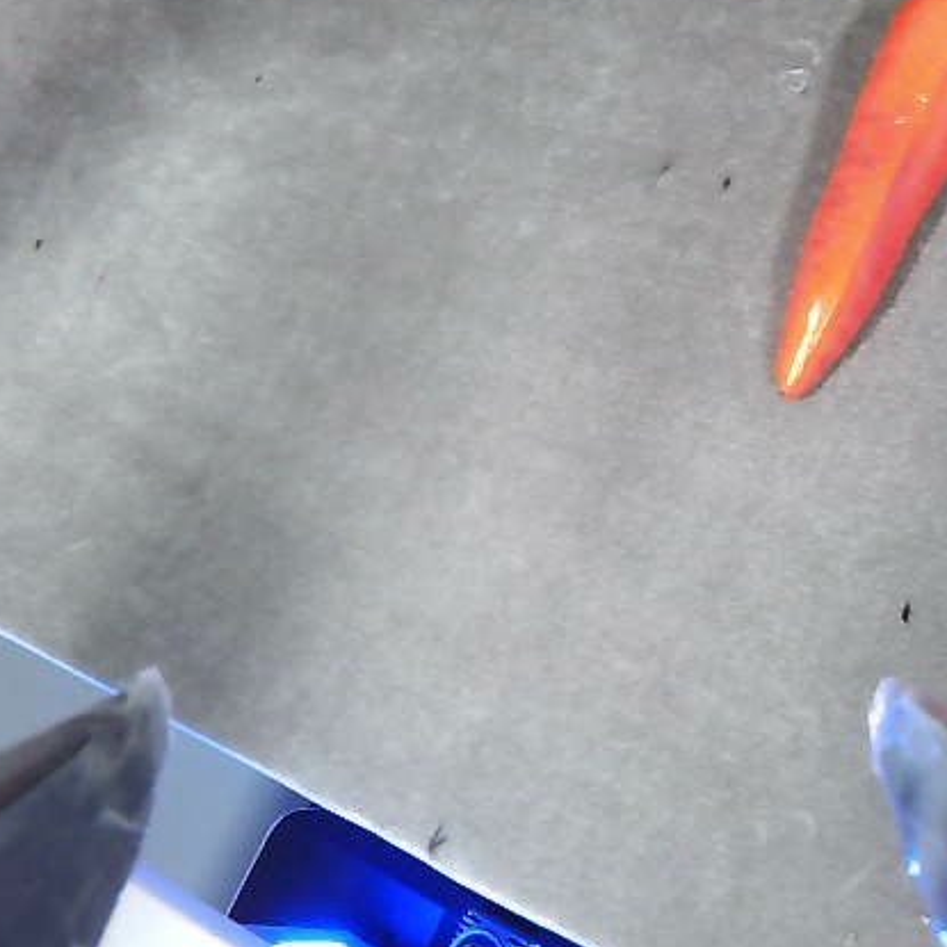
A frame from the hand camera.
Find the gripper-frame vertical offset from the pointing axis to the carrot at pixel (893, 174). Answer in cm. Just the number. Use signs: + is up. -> 5.4
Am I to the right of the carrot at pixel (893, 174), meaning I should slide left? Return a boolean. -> false
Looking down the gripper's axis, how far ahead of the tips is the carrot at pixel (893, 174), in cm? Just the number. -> 22.3
